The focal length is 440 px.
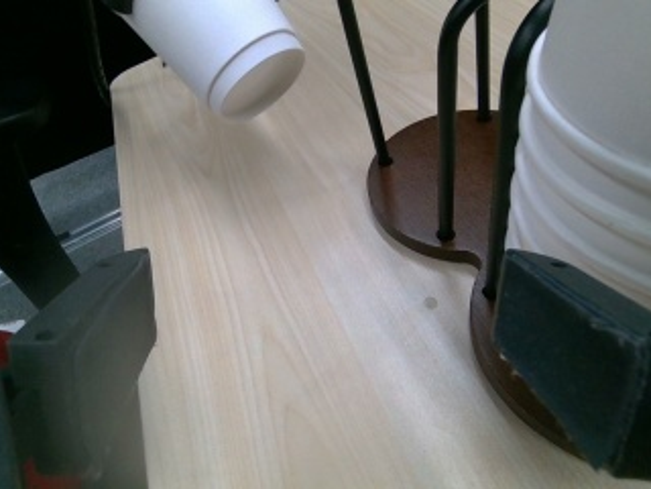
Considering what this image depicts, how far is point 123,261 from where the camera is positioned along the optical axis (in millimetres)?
88

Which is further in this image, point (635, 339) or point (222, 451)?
point (222, 451)

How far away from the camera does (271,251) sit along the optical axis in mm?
256

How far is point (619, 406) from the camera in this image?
0.069 meters

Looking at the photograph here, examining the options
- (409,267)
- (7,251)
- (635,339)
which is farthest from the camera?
(7,251)

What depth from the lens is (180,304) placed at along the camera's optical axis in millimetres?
247

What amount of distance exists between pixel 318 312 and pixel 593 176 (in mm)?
150

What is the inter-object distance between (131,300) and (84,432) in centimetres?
2.6

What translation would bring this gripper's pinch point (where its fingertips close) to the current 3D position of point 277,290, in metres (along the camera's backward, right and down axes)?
(-0.126, -0.024, 0.018)

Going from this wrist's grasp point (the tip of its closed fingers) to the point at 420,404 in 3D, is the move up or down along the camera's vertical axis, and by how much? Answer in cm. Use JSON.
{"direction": "down", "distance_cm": 6.0}

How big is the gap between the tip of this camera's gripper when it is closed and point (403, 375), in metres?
0.104

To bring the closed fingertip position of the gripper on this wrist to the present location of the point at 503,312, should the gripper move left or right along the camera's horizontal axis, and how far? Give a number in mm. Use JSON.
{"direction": "right", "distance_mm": 39}

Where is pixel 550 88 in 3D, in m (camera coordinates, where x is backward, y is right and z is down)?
(-0.100, 0.049, -0.034)

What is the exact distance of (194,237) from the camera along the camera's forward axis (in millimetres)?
279

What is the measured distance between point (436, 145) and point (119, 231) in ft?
4.081

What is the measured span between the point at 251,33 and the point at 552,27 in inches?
6.08

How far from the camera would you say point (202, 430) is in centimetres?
19.8

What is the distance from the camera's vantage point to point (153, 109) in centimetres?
39.9

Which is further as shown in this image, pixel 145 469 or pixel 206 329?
pixel 206 329

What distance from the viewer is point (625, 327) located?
0.226 feet

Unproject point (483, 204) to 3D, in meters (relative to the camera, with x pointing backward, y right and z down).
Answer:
(-0.230, 0.078, -0.020)

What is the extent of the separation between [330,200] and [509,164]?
13.8 cm

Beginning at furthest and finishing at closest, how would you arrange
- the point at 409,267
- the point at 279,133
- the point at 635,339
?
1. the point at 279,133
2. the point at 409,267
3. the point at 635,339

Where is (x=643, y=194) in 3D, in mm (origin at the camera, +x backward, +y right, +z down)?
(-87, 58, -9)

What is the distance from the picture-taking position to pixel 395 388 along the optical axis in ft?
0.634

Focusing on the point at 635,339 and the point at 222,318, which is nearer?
the point at 635,339

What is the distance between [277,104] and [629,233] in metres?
0.296
